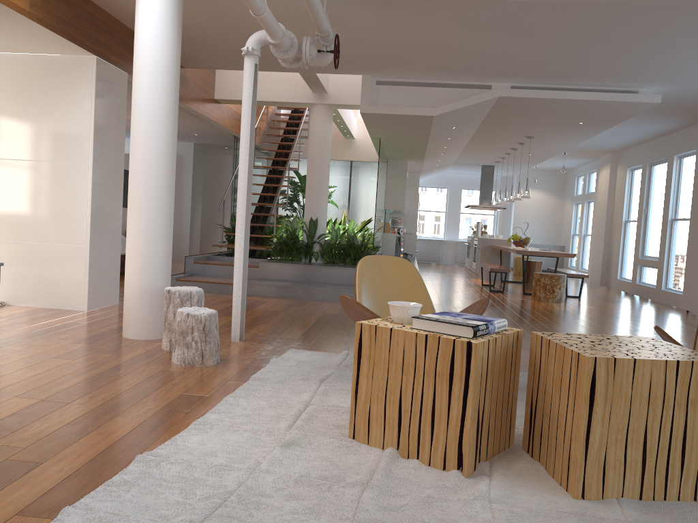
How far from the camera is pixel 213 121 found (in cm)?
859

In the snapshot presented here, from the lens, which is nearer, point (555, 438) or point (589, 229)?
point (555, 438)

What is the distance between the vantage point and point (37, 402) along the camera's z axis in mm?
2852

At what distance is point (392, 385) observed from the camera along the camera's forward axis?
245 cm

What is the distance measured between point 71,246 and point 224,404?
3.21 m

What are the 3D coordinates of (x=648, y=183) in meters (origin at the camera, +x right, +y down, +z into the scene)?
(5.26, -1.37, 10.61)

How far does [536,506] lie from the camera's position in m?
2.05

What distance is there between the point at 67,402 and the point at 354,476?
1.51 meters

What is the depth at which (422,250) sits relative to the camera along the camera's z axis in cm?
1707

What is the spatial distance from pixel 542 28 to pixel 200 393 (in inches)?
163

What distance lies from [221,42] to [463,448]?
17.1 feet

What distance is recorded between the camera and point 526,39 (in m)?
5.48

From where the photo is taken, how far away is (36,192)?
17.9 ft

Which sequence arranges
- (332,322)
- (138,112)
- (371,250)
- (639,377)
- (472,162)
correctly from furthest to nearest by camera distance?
(472,162) > (371,250) > (332,322) > (138,112) > (639,377)

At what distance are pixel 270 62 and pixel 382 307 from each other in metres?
4.08

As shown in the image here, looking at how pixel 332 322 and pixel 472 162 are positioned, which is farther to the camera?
pixel 472 162

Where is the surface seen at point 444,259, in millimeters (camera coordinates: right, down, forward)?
(2678, -48, 17025)

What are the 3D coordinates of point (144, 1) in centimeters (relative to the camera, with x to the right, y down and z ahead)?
(-144, -183, 426)

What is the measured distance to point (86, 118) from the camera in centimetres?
537

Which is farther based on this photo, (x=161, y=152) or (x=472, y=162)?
(x=472, y=162)

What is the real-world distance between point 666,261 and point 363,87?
230 inches

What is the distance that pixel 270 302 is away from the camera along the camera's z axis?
270 inches

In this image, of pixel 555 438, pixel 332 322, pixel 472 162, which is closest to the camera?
pixel 555 438
